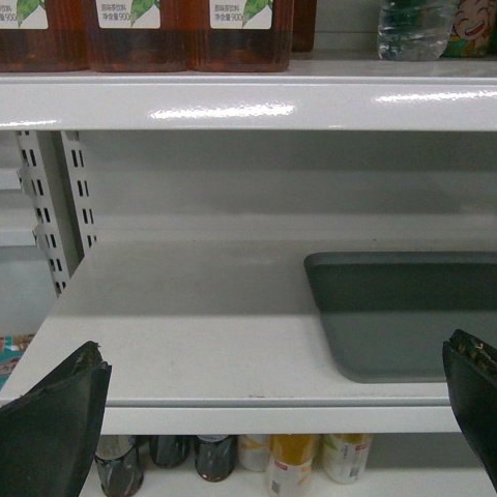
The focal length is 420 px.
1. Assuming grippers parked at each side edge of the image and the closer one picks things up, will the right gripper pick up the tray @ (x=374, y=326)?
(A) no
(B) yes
B
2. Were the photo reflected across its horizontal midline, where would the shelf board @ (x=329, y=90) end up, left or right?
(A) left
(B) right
B
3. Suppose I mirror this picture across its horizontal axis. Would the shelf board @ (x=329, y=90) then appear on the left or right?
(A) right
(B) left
A
